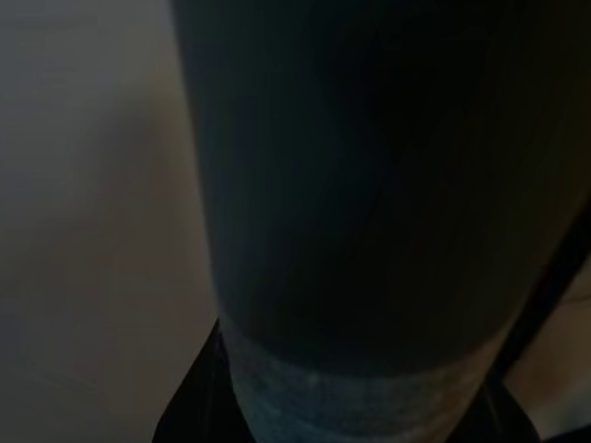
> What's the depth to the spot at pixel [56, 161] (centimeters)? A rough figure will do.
It's 22 cm away.
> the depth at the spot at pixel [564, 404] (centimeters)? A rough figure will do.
That's 84 cm.
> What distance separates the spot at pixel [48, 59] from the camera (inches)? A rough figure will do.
Somewhere near 7 in.
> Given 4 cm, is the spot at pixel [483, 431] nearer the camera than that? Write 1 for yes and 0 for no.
0
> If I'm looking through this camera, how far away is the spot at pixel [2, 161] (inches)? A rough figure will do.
The spot at pixel [2, 161] sits about 8 in away.
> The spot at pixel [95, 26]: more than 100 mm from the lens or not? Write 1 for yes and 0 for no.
1
